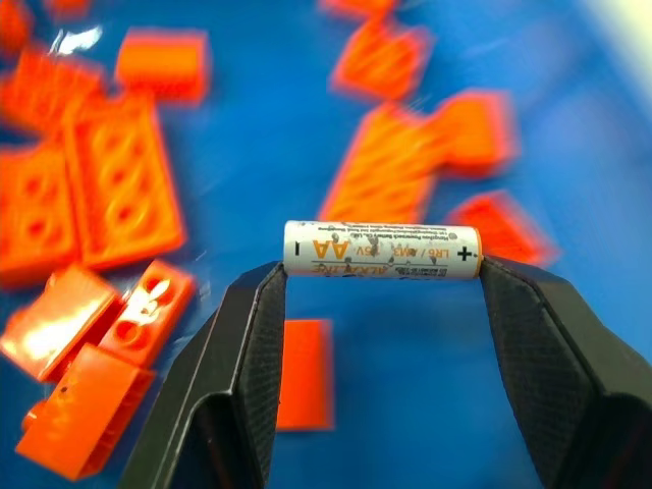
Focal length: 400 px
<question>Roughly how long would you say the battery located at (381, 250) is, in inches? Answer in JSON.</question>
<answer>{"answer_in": 1.9}</answer>
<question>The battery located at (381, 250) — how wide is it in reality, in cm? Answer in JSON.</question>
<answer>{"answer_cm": 1.3}</answer>
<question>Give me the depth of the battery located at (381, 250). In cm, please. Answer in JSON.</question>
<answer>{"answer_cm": 9.7}</answer>
